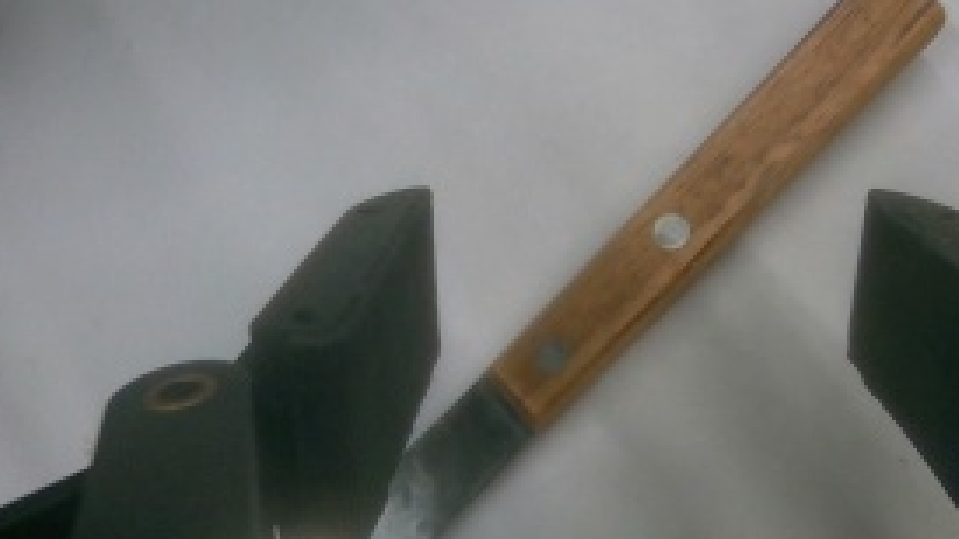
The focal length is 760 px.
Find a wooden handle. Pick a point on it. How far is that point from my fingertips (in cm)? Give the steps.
Where the fingertips would meet: at (636, 233), depth: about 11.2 cm
Wooden handle: at (880, 26), depth: about 12.8 cm
Forward = object depth - fingertip depth = 12.8 - 11.2 = 1.6 cm
Right of the fingertips: about 4.2 cm
Down from the fingertips: about -3.4 cm
Distance = sqrt(forward^2 + right^2 + down^2) = sqrt(1.6^2 + 4.2^2 + (-3.4)^2) = 5.6 cm
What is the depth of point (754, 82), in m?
0.142
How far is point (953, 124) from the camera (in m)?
0.135
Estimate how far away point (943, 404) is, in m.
0.077
